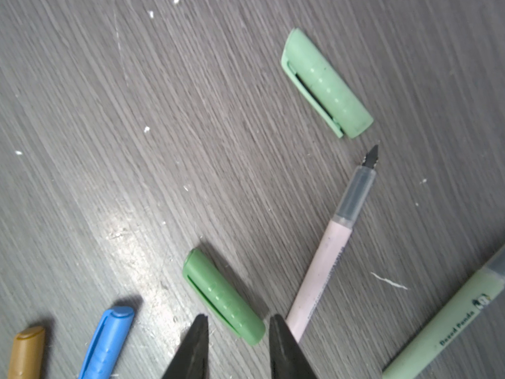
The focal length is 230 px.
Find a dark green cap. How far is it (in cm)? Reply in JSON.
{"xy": [224, 295], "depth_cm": 12.1}
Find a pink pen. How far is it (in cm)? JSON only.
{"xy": [327, 261], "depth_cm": 12.0}
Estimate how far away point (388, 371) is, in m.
0.131
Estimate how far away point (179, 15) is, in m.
0.121
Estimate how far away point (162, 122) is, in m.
0.125
